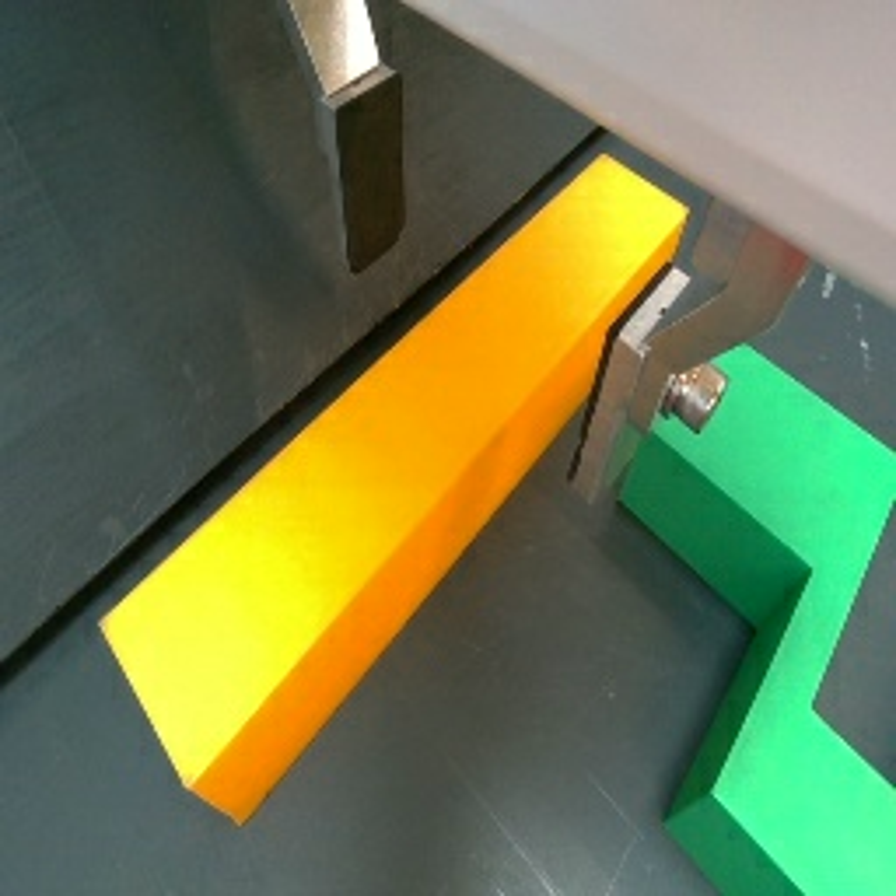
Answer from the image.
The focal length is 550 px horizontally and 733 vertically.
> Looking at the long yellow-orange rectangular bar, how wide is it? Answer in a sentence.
I'd put it at 5.3 centimetres.
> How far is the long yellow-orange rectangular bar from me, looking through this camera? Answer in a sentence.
It's 12.0 centimetres away.
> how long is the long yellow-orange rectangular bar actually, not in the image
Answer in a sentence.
It's about 19.8 centimetres long.
